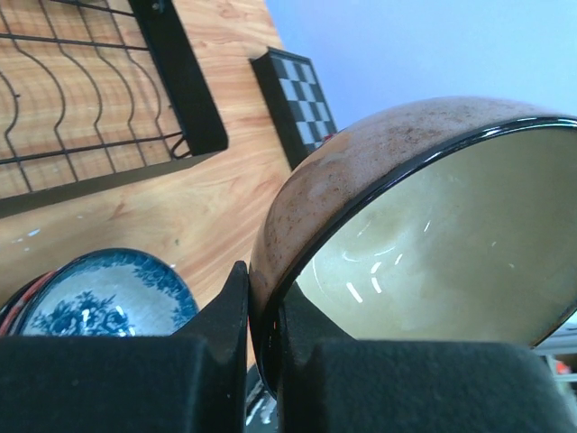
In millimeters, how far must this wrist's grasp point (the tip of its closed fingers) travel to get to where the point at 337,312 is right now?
37

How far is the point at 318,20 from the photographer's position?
745mm

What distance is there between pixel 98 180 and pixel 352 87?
23.81 inches

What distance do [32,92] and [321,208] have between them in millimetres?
301

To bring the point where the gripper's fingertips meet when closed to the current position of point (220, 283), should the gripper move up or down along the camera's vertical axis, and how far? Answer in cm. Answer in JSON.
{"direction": "down", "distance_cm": 5.0}

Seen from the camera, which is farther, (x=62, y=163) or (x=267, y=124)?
(x=267, y=124)

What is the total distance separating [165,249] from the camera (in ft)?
1.179

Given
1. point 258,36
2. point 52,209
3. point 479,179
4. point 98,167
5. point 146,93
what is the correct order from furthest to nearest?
point 258,36 → point 146,93 → point 98,167 → point 52,209 → point 479,179

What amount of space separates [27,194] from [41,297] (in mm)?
75

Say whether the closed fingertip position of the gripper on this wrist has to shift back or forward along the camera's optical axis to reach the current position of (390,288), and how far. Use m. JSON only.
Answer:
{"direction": "forward", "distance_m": 0.022}

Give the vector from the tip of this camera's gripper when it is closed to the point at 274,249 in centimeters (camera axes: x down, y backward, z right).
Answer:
(-1.1, 4.6, 0.6)

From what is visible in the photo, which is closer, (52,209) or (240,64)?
(52,209)

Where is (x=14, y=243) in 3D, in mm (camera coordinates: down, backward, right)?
(18, -251, -185)

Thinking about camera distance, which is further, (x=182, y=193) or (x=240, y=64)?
(x=240, y=64)

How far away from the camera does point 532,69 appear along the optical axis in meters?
0.637

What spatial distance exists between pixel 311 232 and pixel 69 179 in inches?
10.74

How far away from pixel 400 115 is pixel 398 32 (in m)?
0.681

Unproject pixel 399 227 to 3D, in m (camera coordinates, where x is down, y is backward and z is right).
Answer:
(0.005, -0.164, 0.046)

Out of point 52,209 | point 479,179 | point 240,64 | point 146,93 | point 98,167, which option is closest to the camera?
point 479,179

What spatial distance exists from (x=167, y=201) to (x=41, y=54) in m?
0.162

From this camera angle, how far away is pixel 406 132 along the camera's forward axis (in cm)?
9.9

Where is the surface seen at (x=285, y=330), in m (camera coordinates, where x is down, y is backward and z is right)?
(0.024, -0.083, -0.001)

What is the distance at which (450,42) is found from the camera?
26.43 inches

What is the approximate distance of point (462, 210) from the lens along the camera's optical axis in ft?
0.517

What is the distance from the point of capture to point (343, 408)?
0.104ft

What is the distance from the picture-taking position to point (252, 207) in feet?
1.637

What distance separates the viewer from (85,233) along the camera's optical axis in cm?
29.5
